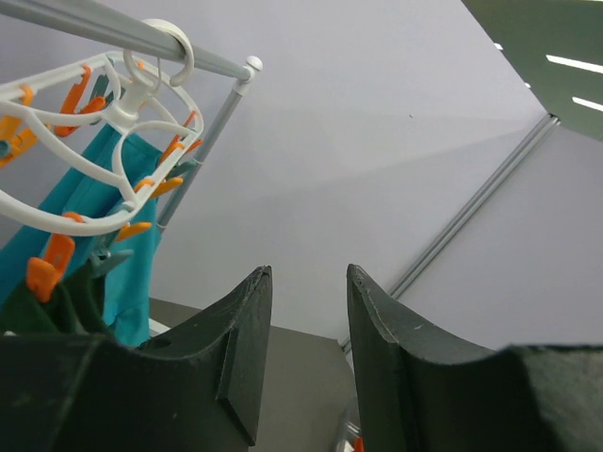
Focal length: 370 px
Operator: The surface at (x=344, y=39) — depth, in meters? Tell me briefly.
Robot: The surface at (x=344, y=39) appears at a camera distance of 0.726 m.
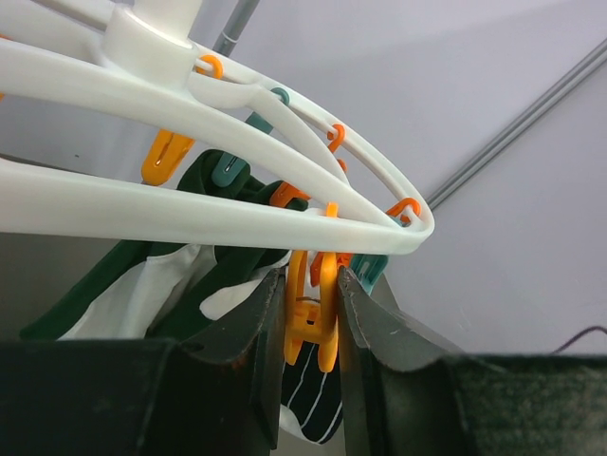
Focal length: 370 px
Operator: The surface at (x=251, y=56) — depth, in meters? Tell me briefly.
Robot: The surface at (x=251, y=56) appears at a camera distance of 0.623 m.
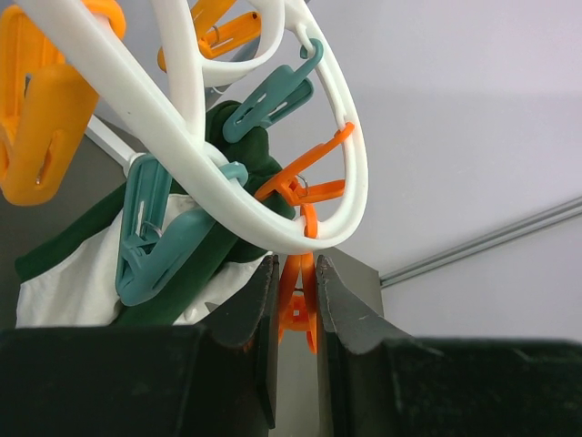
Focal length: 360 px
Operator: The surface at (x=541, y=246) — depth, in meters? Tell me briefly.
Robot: The surface at (x=541, y=246) appears at a camera distance of 0.835 m.
